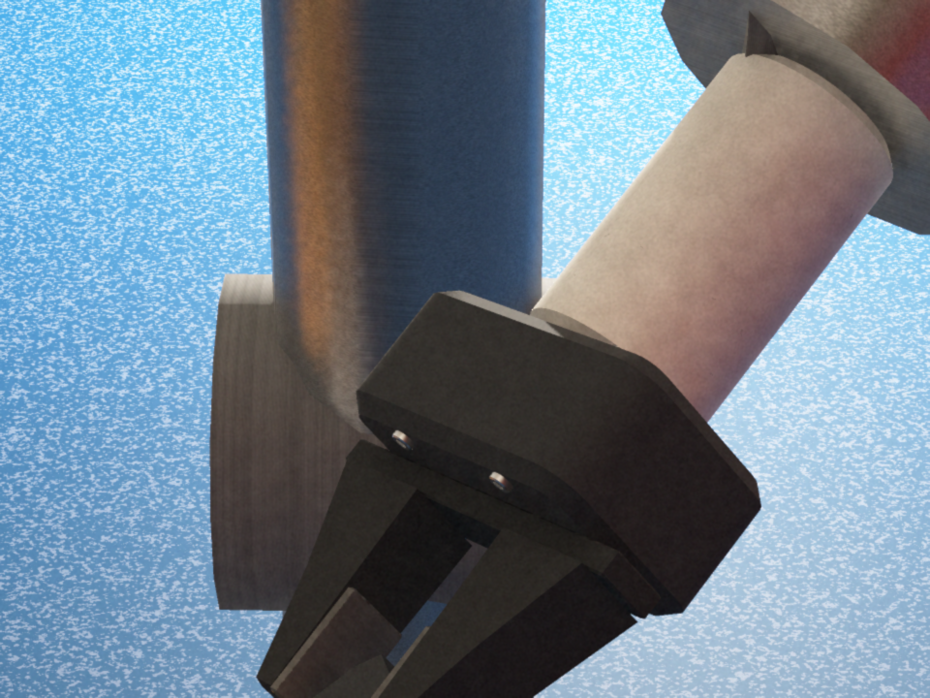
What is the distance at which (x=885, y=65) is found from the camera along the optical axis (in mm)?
696

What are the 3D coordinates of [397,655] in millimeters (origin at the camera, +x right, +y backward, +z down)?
(-21, -1077, 94)

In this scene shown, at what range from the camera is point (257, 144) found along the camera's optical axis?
183.4 cm

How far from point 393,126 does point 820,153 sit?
27.9 cm

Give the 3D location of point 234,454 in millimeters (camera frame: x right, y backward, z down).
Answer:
(-68, -1042, 31)

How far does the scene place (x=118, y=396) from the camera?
1.546 meters

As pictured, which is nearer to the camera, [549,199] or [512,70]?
[512,70]

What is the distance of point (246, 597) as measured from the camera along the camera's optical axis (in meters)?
1.071

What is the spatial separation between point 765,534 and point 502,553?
75.0 cm

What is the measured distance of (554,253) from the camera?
170.0cm

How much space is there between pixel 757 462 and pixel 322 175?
0.531m

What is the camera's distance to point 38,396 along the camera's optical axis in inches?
60.84

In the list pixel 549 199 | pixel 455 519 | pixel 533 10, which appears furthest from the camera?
pixel 549 199

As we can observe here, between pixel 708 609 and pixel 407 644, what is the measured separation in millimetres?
313

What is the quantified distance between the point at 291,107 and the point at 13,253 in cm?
73.0

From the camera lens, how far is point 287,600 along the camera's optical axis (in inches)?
42.23

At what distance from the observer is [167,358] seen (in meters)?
1.584

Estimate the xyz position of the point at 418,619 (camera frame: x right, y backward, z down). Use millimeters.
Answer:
(-14, -1073, 83)

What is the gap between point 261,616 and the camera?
1361 millimetres

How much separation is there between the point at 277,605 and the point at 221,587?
2.1cm

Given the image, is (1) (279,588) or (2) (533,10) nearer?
(2) (533,10)

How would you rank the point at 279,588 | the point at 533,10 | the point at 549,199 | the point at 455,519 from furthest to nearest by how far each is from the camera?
the point at 549,199 → the point at 279,588 → the point at 533,10 → the point at 455,519

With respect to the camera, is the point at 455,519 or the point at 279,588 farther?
the point at 279,588
